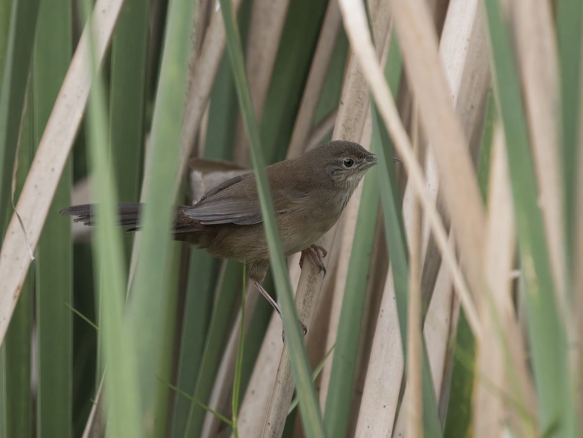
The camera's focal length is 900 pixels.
Question: What's the real length of the bird perched on stem, longest dimension?
Answer: 153 mm.

